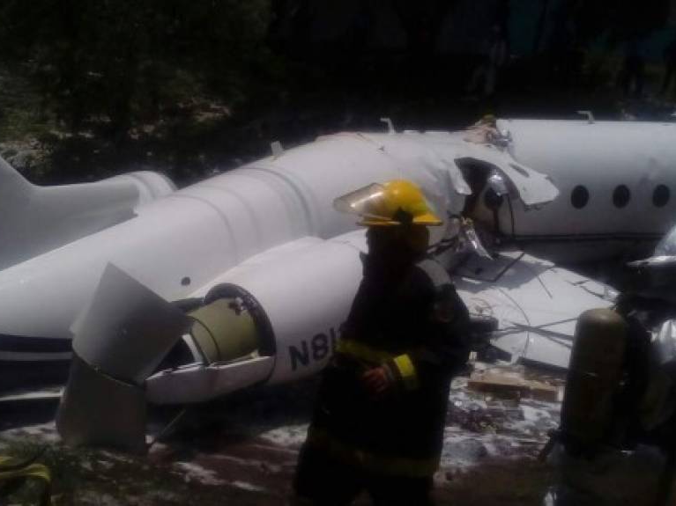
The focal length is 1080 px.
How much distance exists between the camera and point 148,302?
6709mm

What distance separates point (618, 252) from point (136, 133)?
870 cm

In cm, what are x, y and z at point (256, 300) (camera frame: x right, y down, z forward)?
(-63, 37, 835)

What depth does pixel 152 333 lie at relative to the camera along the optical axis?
22.5 feet

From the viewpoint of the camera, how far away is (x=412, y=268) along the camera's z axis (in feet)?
15.0

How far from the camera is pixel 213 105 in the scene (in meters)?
21.2

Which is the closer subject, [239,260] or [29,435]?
[29,435]

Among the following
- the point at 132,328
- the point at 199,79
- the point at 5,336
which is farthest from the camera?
the point at 199,79

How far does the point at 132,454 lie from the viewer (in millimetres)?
7382

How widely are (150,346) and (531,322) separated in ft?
16.6

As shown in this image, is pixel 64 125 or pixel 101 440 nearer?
pixel 101 440

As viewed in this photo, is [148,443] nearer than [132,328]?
No

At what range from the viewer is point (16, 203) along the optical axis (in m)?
8.89

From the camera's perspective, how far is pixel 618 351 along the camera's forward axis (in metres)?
3.86

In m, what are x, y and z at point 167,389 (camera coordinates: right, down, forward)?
(-1.25, 1.00, 7.92)

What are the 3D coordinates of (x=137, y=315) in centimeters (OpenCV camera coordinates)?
(-125, 39, 672)

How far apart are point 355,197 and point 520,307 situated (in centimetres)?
639

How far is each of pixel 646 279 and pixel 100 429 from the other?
421 centimetres

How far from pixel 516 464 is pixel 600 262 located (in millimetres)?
5928

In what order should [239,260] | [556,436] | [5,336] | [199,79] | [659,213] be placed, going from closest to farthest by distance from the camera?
[556,436]
[5,336]
[239,260]
[659,213]
[199,79]

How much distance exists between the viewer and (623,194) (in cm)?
1303

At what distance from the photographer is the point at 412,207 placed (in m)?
4.55

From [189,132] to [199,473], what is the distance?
12.3 m
